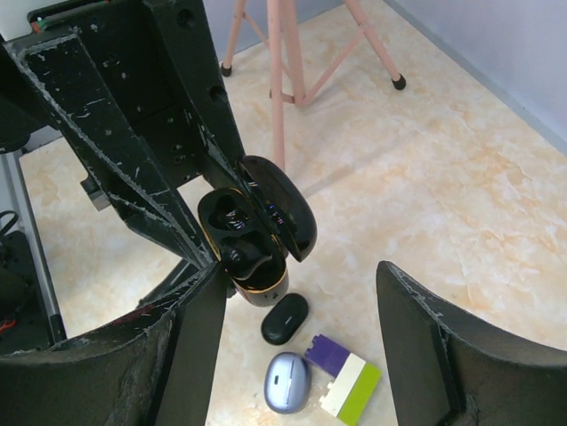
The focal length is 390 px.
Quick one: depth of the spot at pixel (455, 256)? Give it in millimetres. 475 millimetres.
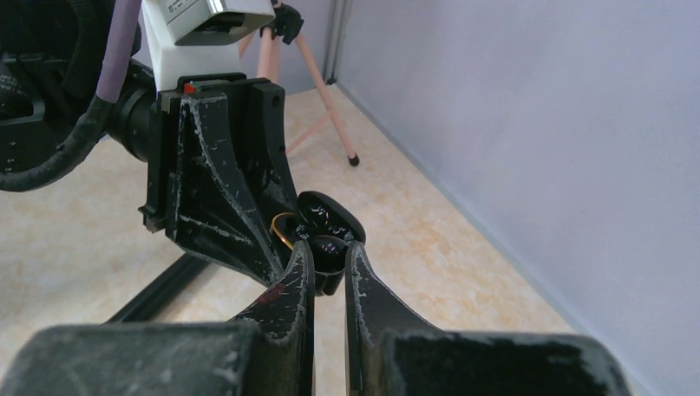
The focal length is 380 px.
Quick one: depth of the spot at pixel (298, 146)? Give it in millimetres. 722 millimetres.
